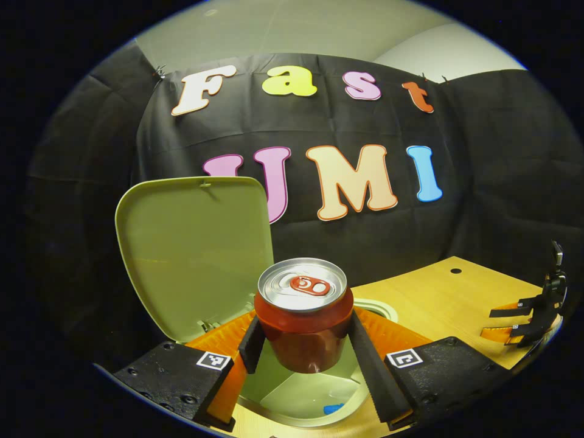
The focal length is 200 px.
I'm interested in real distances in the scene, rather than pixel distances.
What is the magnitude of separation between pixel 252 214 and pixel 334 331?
0.20 metres

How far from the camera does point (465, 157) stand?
2.348ft

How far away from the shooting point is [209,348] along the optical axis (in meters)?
0.07

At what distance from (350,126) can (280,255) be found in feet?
2.06

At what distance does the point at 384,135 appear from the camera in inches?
26.90

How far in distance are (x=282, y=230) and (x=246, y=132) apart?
419mm

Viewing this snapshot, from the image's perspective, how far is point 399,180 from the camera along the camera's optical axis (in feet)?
2.31

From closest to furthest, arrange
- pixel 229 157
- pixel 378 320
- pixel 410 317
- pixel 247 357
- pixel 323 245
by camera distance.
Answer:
pixel 247 357 → pixel 378 320 → pixel 410 317 → pixel 229 157 → pixel 323 245

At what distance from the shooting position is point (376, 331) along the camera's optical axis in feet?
0.29

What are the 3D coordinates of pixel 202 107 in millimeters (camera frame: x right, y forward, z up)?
(-369, 599, 506)

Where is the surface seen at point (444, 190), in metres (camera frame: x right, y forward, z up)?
(0.740, 0.726, 0.167)

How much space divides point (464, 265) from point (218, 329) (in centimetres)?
106.8

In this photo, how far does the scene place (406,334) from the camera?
75 mm

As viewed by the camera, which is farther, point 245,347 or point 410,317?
point 410,317

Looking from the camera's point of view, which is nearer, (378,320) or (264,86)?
(378,320)

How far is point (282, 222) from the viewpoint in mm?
661

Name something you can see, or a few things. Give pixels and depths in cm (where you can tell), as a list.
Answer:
- pale green bin [308,395]
- red pop can [304,322]: 8.8 cm
- small blue scrap [333,408]
- wooden table [441,298]: 49.2 cm

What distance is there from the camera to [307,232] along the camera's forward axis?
67.7cm
